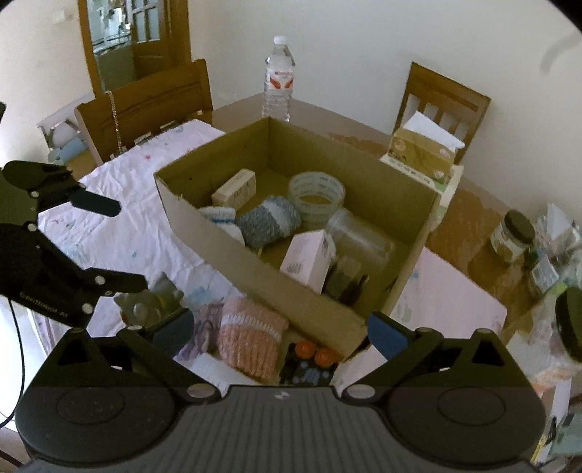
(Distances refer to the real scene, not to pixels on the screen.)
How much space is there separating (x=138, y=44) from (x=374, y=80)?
212.8cm

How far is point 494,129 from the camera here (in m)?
0.815

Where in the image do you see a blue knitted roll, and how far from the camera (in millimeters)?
(267,222), 341 millimeters

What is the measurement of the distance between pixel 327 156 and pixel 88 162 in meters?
1.603

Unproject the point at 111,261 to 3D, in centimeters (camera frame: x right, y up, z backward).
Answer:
(-24.4, -1.7, -33.4)

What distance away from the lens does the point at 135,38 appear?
1653mm

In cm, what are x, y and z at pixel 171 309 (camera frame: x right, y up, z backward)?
(-12.2, -6.6, -27.9)

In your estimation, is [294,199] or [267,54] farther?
[267,54]

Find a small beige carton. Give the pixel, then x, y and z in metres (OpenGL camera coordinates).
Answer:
(235, 189), at (-0.065, 0.084, -0.373)

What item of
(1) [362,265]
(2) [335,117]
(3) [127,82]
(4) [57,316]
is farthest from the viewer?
(3) [127,82]

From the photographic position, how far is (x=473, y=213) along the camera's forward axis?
1.454 ft

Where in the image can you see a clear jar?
(358, 237)

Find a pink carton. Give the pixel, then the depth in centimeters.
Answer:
[309, 260], 25.5 centimeters

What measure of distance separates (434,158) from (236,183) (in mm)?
364

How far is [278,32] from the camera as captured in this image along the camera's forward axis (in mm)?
1195

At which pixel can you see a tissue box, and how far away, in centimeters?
(422, 153), 44.2 centimeters

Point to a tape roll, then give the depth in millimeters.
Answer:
(317, 195), 430 millimeters

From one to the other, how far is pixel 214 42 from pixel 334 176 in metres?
1.866

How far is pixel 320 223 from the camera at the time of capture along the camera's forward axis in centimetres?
36.5

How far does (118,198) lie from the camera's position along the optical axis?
1.338ft

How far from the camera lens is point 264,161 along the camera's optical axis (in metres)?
0.452

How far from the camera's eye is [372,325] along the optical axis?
117mm

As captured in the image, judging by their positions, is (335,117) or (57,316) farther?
(335,117)
